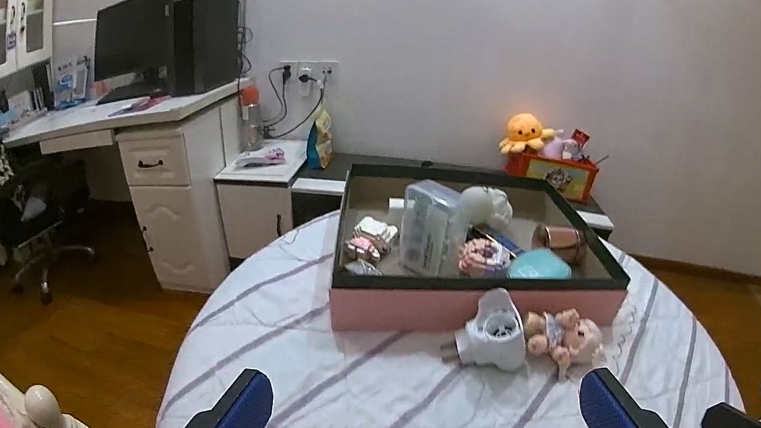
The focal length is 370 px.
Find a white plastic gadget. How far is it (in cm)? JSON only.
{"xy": [492, 335], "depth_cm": 29.5}
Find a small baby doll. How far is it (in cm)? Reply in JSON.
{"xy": [564, 338], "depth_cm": 30.2}
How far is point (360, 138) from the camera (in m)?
1.47
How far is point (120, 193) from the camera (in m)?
1.56
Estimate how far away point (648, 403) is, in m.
0.27
